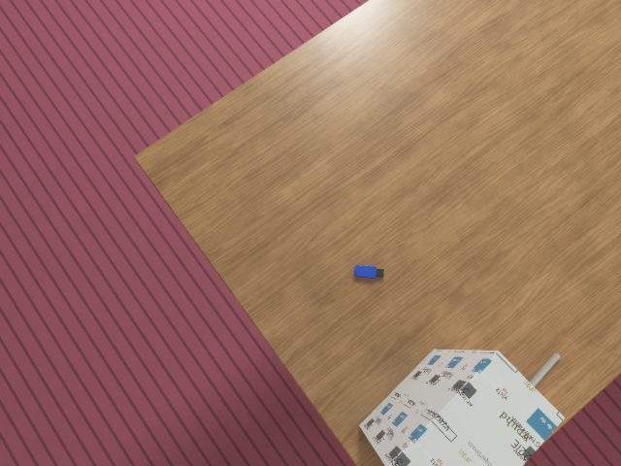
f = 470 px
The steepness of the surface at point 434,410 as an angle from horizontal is 89°.
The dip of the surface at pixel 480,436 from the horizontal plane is 0°.
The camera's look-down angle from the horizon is 76°.
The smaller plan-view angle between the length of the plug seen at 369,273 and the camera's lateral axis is 6°.
